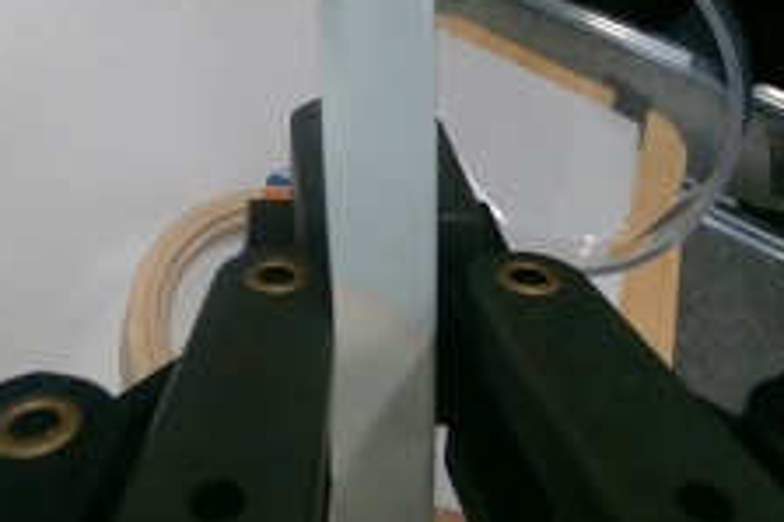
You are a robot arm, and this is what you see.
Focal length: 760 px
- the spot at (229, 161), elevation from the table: 0.0 centimetres.
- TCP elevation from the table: 16.8 centimetres.
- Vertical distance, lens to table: 25.3 centimetres.
